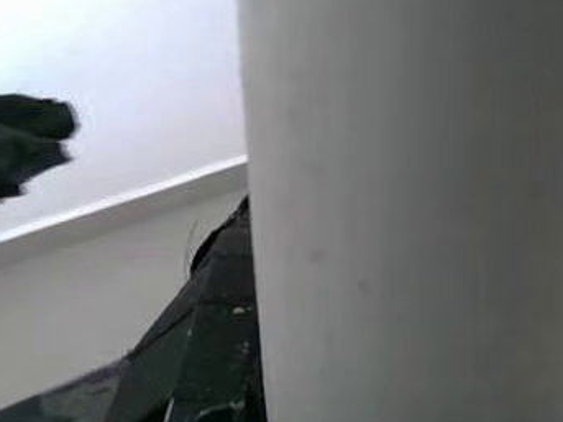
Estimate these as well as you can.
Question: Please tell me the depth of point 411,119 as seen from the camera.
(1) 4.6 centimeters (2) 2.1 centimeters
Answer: 1

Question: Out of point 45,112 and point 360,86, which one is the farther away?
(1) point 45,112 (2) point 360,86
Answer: 1

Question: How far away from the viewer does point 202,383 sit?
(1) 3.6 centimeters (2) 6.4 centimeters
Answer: 2

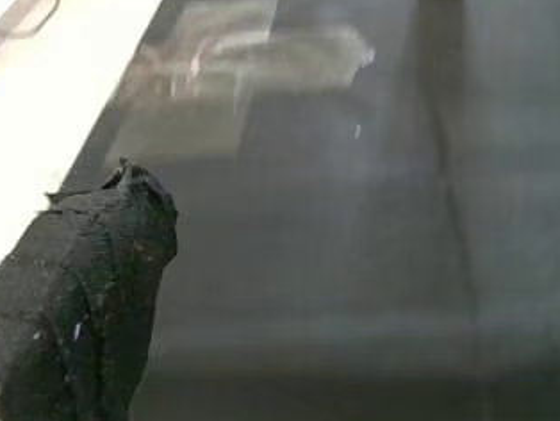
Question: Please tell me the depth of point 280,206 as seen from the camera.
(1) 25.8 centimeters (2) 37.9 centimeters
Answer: 1

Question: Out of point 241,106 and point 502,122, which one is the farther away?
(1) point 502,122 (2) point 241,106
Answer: 2

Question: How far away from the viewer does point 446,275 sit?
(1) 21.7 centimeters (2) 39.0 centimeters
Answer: 1

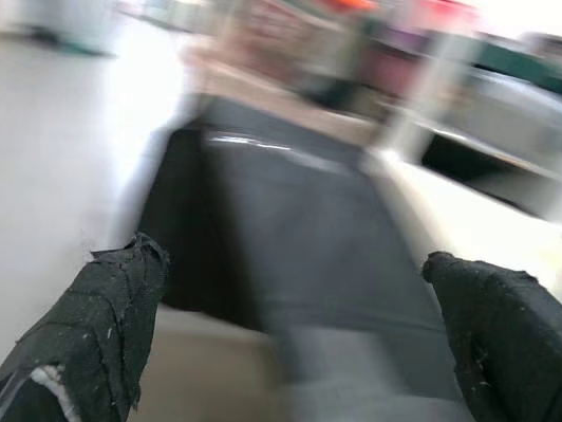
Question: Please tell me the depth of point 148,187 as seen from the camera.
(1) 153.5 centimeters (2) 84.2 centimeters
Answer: 2

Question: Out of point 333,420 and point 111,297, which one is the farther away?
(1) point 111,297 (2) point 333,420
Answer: 2

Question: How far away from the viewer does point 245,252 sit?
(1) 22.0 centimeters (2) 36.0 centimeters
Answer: 2

